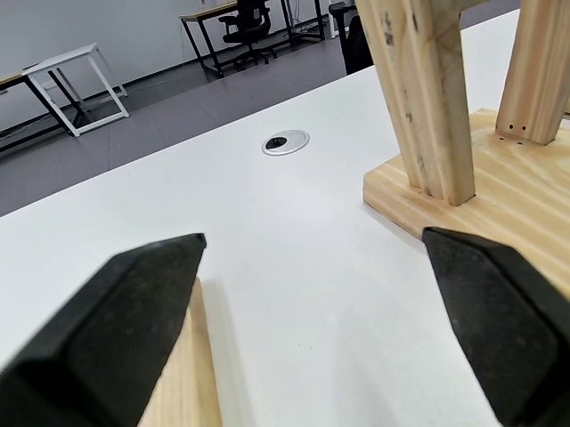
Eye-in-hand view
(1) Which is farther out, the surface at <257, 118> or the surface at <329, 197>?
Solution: the surface at <257, 118>
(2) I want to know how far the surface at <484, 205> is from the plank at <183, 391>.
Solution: 210 millimeters
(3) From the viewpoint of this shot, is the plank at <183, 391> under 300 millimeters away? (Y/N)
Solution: Y
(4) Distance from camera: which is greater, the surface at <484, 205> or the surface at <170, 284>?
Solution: the surface at <484, 205>
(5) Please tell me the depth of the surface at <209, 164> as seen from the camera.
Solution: 354 millimeters
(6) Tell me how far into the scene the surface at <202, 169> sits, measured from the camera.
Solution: 347 millimeters
